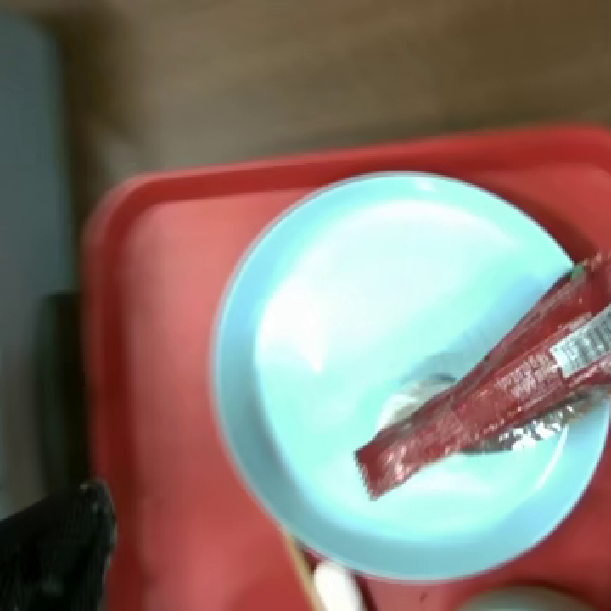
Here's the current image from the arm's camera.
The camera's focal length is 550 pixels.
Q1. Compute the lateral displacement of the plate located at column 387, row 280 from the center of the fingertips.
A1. right 0.4 centimeters

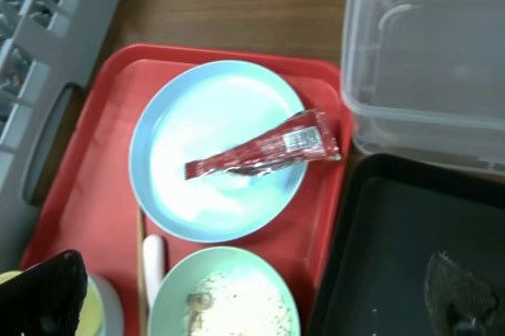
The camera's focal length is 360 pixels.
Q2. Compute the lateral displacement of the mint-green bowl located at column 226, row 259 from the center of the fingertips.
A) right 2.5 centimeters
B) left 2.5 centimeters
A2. B

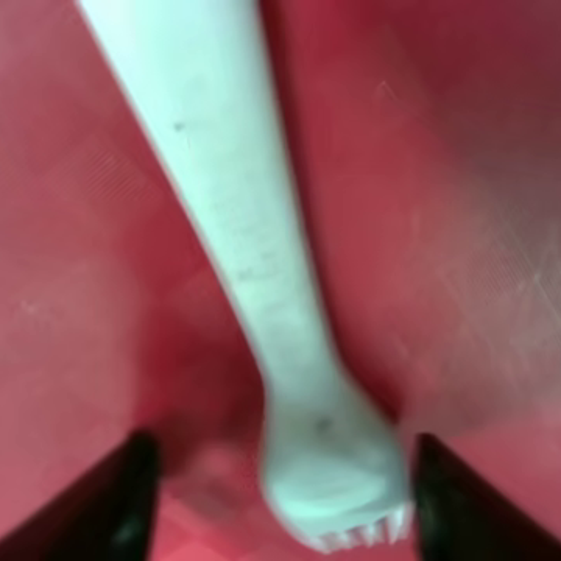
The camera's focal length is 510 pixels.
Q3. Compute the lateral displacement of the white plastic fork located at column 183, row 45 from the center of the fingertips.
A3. left 1.2 centimeters

